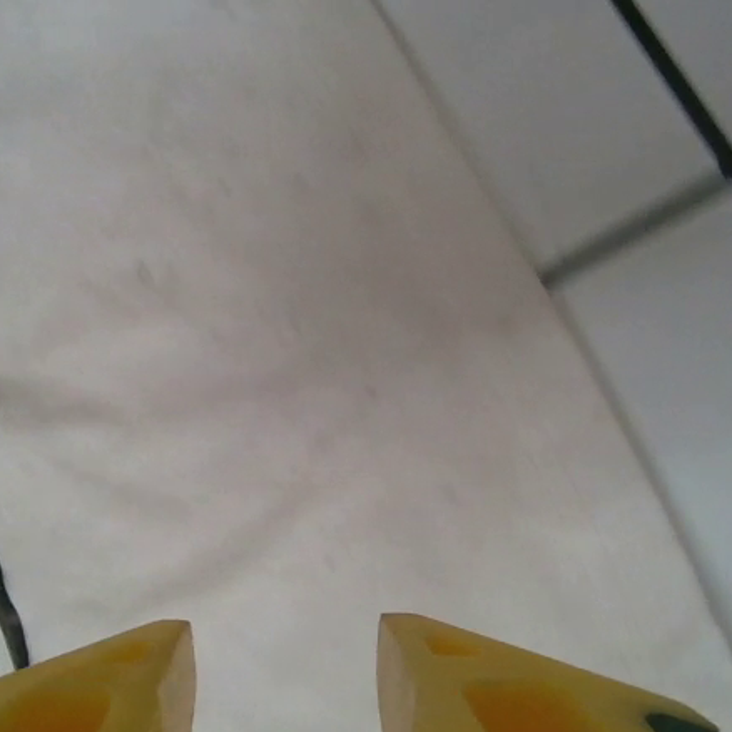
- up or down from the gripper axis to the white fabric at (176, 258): up
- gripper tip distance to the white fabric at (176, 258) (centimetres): 14.0
